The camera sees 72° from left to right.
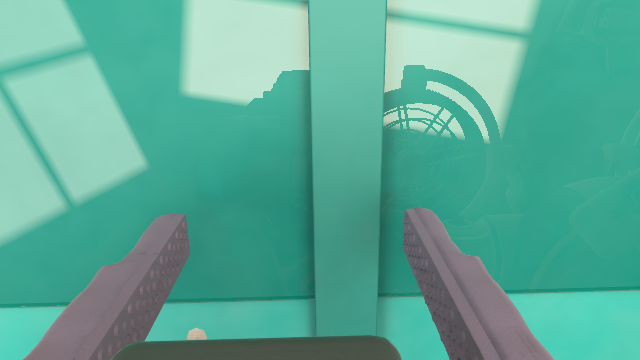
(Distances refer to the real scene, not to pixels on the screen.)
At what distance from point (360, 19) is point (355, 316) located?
134 mm

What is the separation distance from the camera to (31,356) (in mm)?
92

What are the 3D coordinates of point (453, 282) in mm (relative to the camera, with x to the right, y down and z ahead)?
(35, 27, 117)

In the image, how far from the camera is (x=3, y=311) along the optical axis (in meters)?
0.214

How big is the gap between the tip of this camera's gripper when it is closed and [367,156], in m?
0.045

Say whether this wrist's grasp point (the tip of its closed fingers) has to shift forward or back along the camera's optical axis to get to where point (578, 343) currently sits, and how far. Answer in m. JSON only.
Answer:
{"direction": "forward", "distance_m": 0.062}

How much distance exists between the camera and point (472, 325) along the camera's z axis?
0.100 meters

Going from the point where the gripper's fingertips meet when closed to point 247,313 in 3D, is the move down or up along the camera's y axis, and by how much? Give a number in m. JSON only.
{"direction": "down", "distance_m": 0.047}

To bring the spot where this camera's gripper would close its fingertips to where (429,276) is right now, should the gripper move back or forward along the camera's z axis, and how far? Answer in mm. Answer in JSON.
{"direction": "back", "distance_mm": 38}

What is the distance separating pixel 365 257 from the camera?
0.202m

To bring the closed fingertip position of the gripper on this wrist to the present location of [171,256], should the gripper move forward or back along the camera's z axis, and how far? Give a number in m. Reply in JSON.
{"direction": "back", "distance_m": 0.022}

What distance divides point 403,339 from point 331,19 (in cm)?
15.9

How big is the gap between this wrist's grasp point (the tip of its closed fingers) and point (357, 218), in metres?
0.038

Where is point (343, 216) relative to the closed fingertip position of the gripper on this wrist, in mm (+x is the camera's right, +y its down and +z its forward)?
(19, -3, 27)

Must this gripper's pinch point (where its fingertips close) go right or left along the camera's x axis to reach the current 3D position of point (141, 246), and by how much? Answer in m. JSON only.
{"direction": "left", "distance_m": 0.047}

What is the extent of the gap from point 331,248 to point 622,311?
154 mm

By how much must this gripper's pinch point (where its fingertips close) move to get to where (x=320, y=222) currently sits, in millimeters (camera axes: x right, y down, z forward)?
(9, -1, 28)

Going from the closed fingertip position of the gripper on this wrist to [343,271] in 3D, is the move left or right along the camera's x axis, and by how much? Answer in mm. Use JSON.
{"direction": "right", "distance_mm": 20}

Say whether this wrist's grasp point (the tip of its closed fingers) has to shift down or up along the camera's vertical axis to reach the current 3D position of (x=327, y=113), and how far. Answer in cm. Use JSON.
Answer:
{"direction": "up", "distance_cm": 4.6}

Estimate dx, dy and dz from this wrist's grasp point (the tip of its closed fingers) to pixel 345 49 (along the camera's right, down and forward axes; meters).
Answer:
(0.019, -0.070, 0.004)
